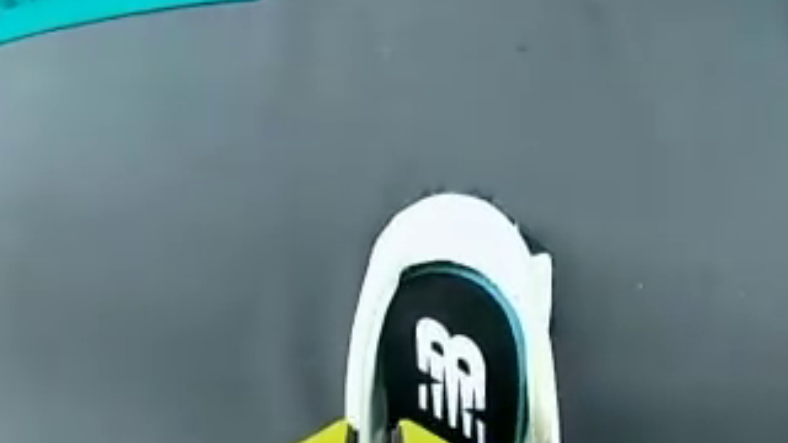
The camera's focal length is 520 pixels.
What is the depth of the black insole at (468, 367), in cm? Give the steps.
True span ≈ 5.3 cm
Edge pixels: (379, 351), (519, 377)
Span in pixels = √((519 - 379)² + (377 - 351)²) = 142 px
Depth = focal length · true span / span in pixels = 520 · 5.3 / 142 = 19.4 cm
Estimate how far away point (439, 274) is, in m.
0.181
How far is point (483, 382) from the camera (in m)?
0.182
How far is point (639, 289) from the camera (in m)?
0.247
